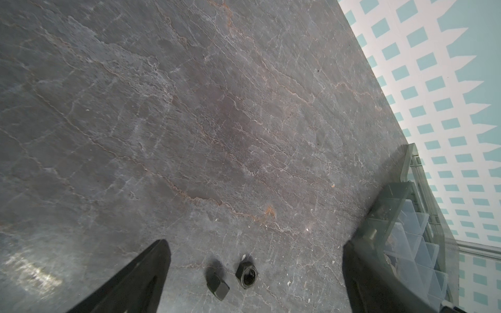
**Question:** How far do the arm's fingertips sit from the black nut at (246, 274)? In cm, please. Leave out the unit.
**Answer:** 12.6

